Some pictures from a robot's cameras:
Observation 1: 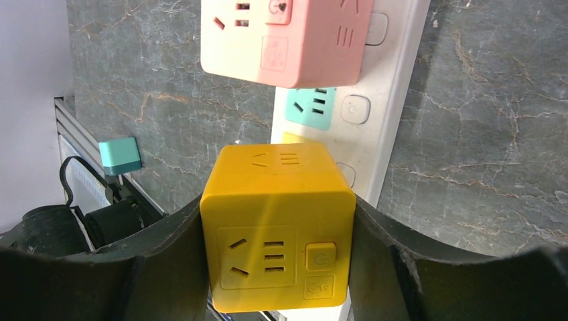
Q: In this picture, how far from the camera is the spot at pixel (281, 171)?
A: Around 0.124 meters.
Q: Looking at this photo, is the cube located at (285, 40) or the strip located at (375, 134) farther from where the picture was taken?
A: The strip is the farther one.
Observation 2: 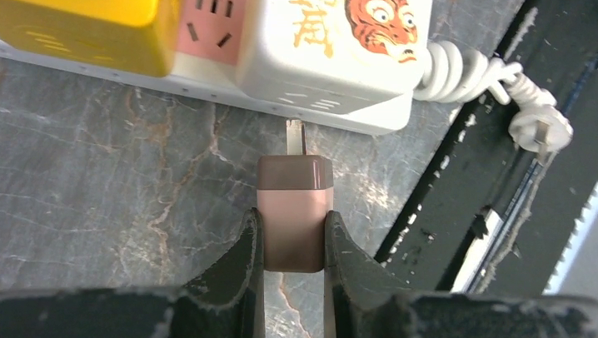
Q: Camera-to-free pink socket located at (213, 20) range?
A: The depth is 0.156 meters.
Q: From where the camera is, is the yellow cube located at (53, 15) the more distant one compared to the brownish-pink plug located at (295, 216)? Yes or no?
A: no
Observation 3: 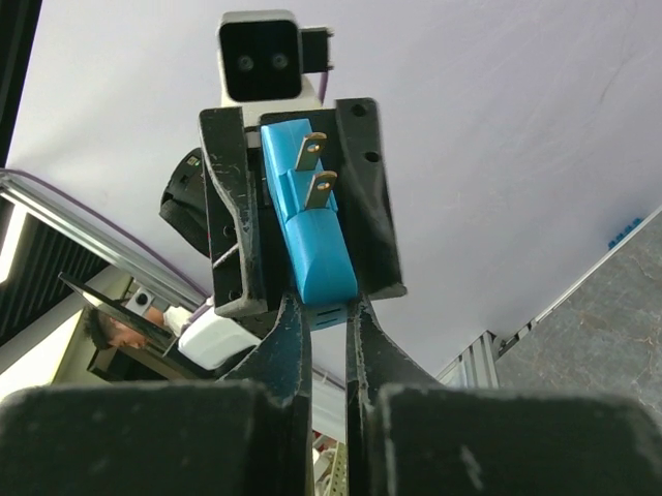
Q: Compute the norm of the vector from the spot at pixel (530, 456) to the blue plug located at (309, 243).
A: Around 0.102 meters, point to point.
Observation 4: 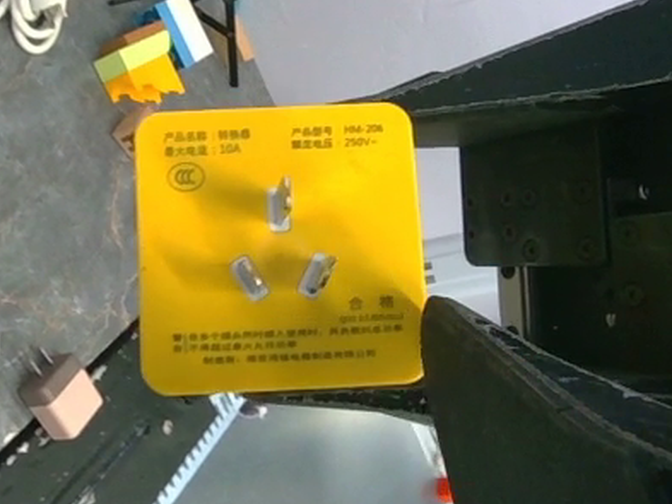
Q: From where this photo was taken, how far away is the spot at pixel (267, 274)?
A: Its depth is about 0.152 meters.
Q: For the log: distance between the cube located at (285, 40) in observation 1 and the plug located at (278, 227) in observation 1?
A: That's roughly 0.071 meters.
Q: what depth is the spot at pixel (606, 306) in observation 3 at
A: Maybe 0.583 meters.
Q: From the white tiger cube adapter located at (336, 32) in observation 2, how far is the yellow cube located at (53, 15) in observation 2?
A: Approximately 0.076 meters.
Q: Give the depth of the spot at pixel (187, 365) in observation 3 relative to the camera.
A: Somewhere near 0.528 meters.
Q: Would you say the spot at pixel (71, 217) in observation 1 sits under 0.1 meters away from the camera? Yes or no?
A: no
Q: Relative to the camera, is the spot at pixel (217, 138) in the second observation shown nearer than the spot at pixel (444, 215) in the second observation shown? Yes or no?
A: yes
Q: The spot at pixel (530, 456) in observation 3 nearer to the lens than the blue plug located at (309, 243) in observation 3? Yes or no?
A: yes
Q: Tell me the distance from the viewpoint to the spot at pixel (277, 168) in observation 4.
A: Around 0.155 meters.
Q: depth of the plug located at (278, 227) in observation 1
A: Roughly 0.109 meters from the viewpoint.
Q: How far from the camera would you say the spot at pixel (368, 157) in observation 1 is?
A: Roughly 0.166 meters.
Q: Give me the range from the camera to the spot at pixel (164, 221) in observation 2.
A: Looks like 0.178 meters.
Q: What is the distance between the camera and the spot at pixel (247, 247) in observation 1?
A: About 0.111 meters from the camera.
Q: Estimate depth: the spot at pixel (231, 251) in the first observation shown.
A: Approximately 0.111 meters.
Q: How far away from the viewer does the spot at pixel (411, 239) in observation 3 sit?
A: Roughly 0.770 meters from the viewpoint.
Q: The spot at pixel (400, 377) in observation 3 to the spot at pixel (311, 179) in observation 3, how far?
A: They're about 0.072 meters apart.
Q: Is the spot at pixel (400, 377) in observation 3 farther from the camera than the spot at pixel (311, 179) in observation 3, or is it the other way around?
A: It's the spot at pixel (311, 179) in observation 3.
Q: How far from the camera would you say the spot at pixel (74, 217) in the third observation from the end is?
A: About 0.167 meters from the camera.
